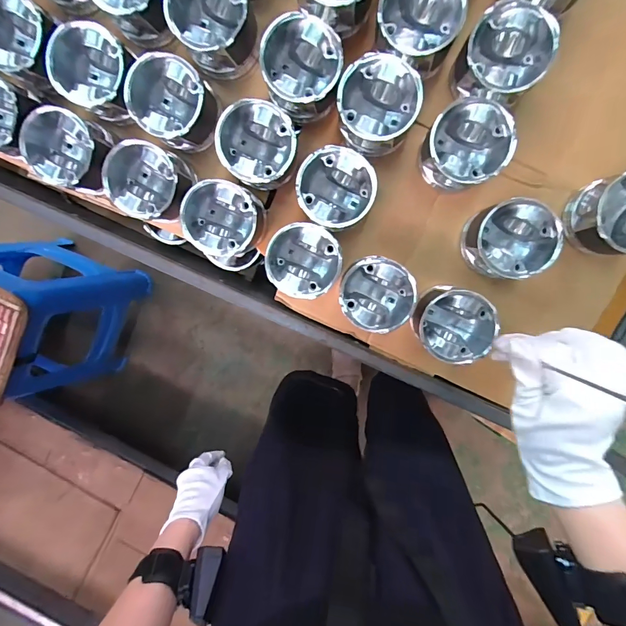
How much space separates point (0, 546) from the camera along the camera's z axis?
973mm

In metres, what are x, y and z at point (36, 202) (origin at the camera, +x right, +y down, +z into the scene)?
(-0.409, -0.163, 0.558)

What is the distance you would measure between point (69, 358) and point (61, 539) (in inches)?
21.27

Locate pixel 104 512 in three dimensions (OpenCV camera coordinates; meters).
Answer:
(-0.608, 0.582, 1.103)

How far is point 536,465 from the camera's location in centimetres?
30.4

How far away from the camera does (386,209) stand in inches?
20.80

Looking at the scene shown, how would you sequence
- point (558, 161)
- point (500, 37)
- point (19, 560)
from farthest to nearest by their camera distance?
point (19, 560)
point (558, 161)
point (500, 37)

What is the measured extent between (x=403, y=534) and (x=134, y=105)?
1.944 ft

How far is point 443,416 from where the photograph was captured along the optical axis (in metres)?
1.254

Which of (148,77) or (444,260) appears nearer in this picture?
(148,77)

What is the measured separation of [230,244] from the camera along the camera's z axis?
0.485 metres

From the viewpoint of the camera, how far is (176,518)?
0.479 m

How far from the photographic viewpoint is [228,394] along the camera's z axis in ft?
4.330

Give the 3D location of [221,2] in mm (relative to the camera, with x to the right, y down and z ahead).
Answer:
(-108, -368, 447)

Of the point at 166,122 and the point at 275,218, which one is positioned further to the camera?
the point at 275,218

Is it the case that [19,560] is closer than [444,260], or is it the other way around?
[444,260]

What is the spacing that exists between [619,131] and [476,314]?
0.297 m

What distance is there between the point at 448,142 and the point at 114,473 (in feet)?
3.771

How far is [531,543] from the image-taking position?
322 millimetres

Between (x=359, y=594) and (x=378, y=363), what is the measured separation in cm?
29.1

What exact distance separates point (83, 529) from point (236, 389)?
0.573 metres

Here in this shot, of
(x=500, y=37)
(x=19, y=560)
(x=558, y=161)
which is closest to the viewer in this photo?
(x=500, y=37)

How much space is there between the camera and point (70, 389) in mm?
1112
